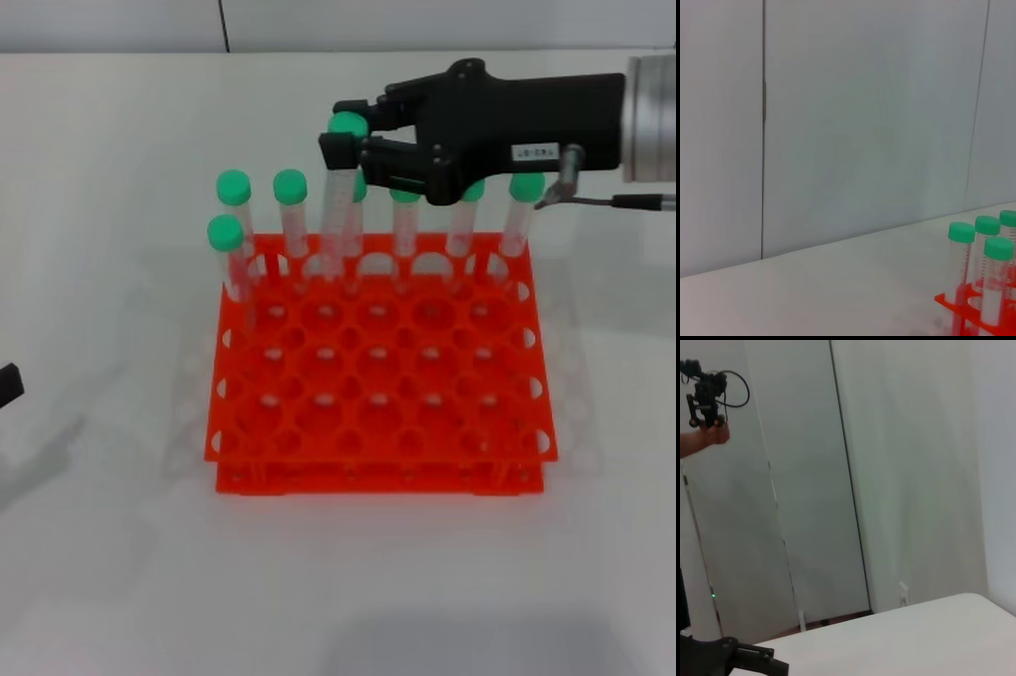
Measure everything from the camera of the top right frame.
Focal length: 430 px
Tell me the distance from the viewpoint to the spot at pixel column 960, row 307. Depth: 353 mm.
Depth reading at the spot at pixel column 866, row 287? The spot at pixel column 866, row 287 sits about 487 mm away.
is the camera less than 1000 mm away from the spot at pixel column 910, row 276 Yes.
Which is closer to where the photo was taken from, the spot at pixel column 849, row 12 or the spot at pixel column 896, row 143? The spot at pixel column 849, row 12 sits closer.
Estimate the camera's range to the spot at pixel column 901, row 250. 591 mm from the camera.
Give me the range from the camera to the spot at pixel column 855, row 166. Approximately 612 mm.
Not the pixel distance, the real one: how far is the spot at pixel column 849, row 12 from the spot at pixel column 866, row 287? About 342 mm, straight-line.
